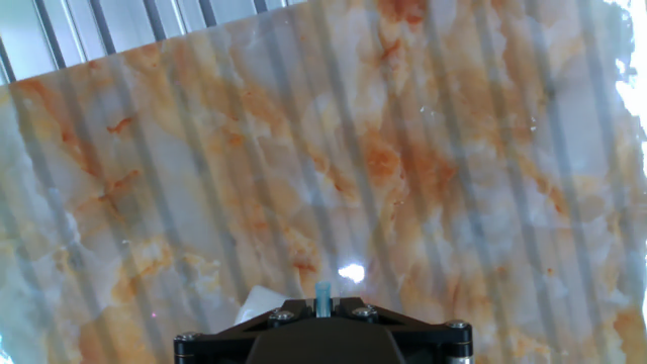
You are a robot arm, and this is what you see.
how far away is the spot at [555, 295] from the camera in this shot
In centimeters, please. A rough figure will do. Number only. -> 38
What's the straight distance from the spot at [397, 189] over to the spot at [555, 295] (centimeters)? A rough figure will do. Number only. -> 16
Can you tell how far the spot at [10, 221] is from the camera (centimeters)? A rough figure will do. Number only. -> 36
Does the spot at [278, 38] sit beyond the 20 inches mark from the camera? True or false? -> False.
